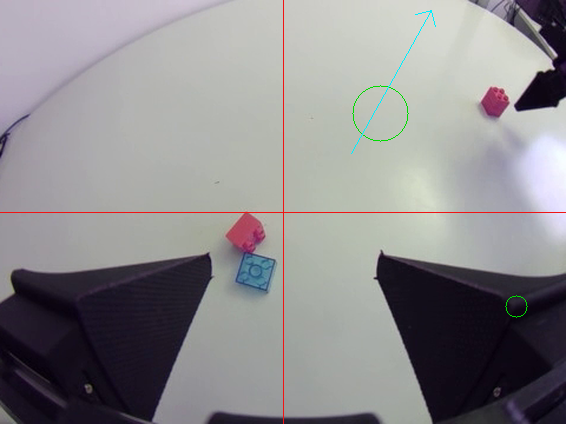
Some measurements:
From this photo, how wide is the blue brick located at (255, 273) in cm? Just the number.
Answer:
3.2
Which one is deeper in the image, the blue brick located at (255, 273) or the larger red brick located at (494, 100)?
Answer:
larger red brick
